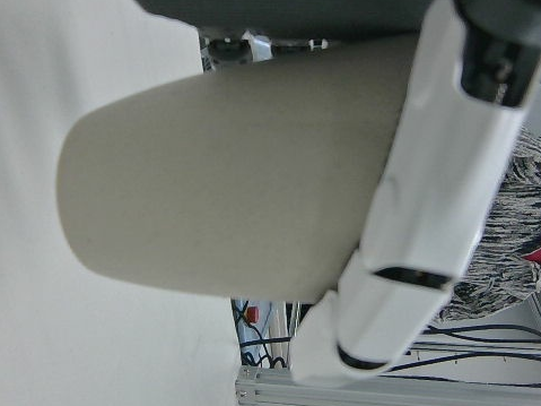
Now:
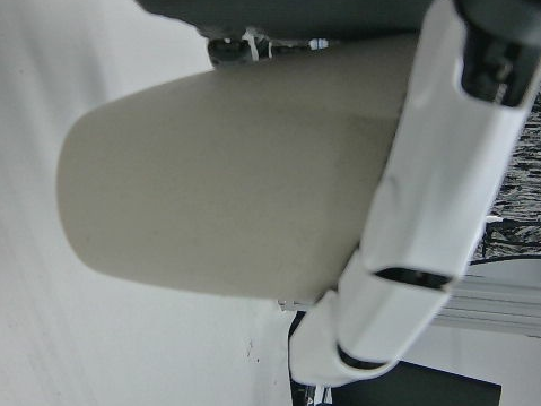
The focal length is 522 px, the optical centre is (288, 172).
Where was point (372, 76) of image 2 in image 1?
moved
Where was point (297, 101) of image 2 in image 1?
moved
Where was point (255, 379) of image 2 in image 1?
out of view
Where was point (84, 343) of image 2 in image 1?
out of view
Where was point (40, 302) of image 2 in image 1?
out of view
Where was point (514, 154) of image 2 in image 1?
hidden
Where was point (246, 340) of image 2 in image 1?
out of view
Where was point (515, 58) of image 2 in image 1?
on the gripper
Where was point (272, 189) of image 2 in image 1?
moved
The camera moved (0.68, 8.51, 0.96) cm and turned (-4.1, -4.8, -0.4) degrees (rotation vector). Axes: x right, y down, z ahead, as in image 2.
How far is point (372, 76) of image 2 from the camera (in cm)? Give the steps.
Same point in image 1: it moved, so can't triangulate
Depth by eye ~ 11.2 cm
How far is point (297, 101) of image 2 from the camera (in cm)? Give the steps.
Same point in image 1: it moved, so can't triangulate
Depth by eye ~ 11.7 cm
